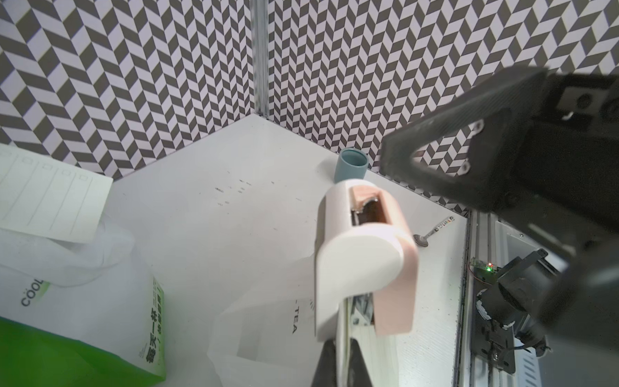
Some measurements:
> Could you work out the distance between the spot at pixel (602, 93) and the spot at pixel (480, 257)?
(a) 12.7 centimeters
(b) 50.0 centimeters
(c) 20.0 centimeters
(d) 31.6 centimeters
b
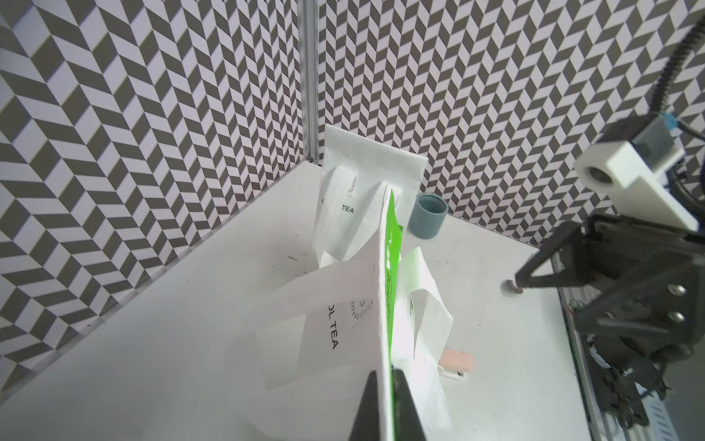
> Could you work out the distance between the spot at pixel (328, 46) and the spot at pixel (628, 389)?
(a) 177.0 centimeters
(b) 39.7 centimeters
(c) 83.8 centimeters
c
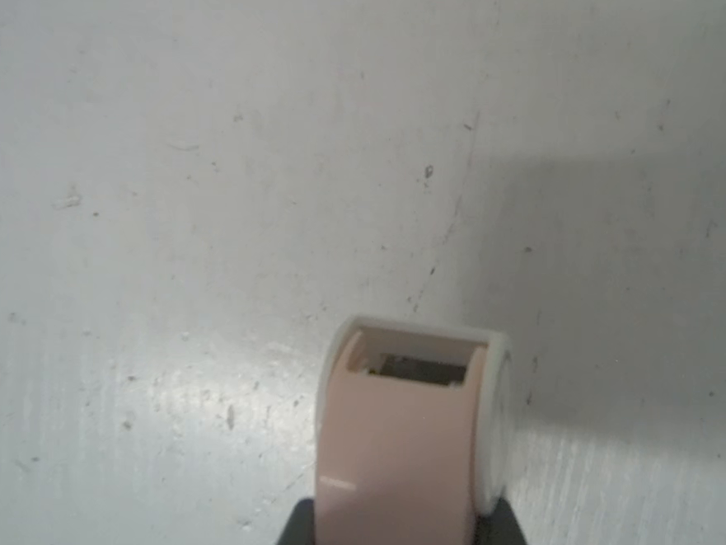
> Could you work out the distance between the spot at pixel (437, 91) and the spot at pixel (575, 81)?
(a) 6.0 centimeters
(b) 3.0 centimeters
b
